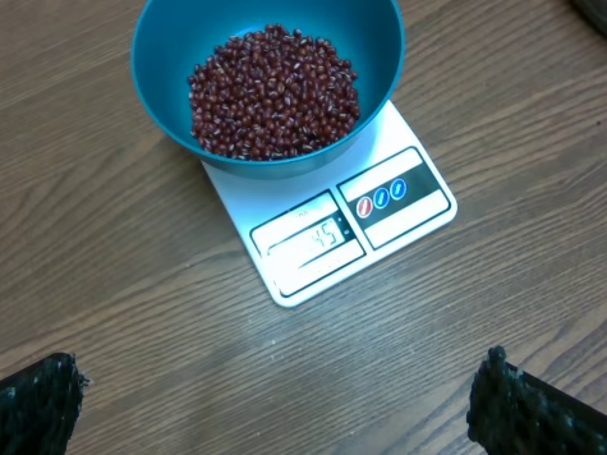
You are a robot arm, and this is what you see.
1. To aim at the bright blue bowl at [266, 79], where should the TCP go, across and up or down? Answer in a sentence.
The alignment correction needed for the bright blue bowl in the gripper's frame is 11 mm left and 38 mm up.
2. How far in front of the end effector tip, along its axis, is the small white scale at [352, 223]? Answer in a sentence.
Along the tool axis, the small white scale sits beyond the tool tip by 204 mm.
3. What is the lateral distance, with direction, from the gripper tips to the small white scale? Answer in a sentence.
The left/right gap between the gripper fingers and the small white scale measures 51 mm right.
